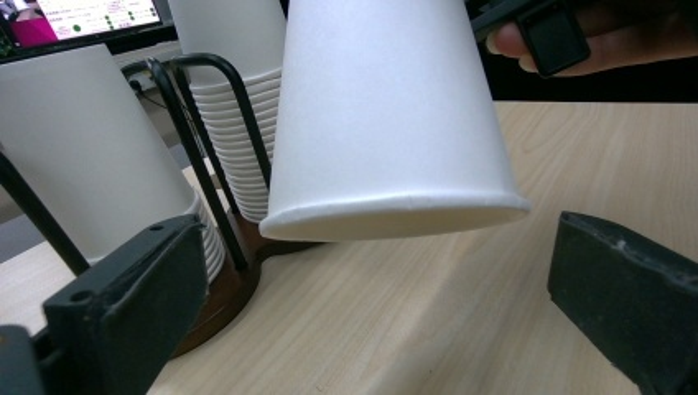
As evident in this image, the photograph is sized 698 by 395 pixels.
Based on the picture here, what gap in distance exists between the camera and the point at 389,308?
18.4 cm

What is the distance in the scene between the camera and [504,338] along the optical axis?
15.8 centimetres

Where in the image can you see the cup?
(387, 116)

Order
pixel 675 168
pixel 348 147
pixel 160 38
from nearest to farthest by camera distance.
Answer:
pixel 348 147, pixel 675 168, pixel 160 38

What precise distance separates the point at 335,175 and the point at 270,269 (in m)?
0.163

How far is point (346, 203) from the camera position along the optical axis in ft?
0.255

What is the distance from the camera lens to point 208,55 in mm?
183

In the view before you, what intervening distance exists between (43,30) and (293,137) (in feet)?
6.650

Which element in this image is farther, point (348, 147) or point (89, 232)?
point (89, 232)

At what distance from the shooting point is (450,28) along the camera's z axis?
9.7 centimetres

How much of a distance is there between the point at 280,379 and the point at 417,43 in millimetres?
148

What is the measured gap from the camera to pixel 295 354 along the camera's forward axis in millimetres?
171

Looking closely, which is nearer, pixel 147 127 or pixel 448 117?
pixel 448 117

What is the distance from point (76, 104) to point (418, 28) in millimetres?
145

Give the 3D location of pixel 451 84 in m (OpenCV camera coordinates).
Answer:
(0.026, -0.028, 0.089)

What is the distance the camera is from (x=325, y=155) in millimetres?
84

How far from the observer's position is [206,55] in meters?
0.183

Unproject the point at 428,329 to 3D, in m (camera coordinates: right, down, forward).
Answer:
(0.038, 0.063, 0.169)
